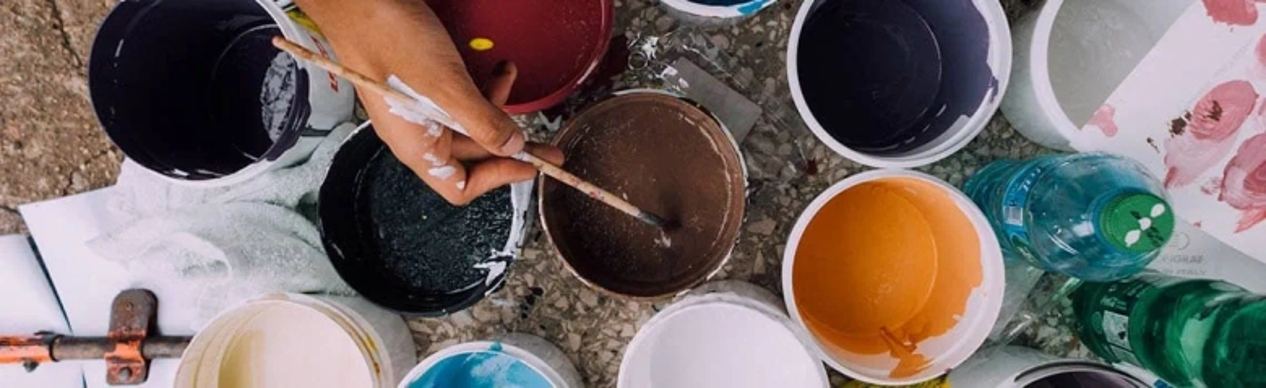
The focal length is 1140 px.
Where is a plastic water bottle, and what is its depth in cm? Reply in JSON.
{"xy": [1076, 213], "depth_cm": 62.4}
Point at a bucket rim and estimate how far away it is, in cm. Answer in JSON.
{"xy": [672, 293], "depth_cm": 66.4}
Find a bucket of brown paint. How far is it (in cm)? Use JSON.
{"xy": [654, 182], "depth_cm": 67.8}
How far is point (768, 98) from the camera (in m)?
0.722
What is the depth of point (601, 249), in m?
0.685
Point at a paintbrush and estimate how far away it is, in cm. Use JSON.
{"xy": [455, 127], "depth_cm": 55.7}
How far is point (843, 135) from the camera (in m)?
0.687
